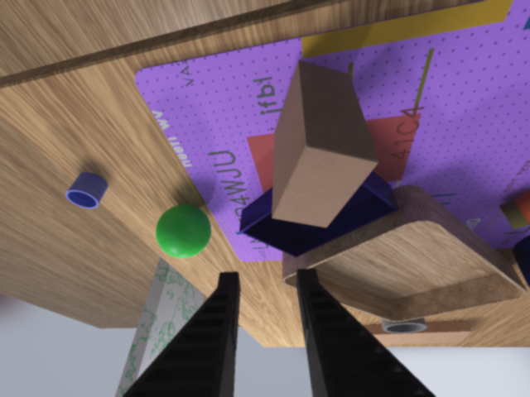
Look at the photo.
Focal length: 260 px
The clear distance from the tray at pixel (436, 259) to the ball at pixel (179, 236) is 130 mm.
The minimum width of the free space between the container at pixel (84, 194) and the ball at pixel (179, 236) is 68 mm.
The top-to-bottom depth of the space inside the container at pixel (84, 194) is 24 mm.
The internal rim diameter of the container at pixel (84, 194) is 30 mm.
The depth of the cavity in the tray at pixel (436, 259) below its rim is 45 mm.
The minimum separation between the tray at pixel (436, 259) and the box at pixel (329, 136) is 118 mm.
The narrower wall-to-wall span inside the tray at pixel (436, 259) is 225 mm.
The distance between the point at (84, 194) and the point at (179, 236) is 133 mm.
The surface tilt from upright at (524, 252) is 7°.
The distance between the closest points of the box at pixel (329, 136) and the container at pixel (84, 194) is 215 mm.
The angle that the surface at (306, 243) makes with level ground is 90°.
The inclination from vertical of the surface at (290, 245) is 0°.
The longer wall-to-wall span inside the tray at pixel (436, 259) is 320 mm.
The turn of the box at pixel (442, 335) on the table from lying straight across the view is 20°.
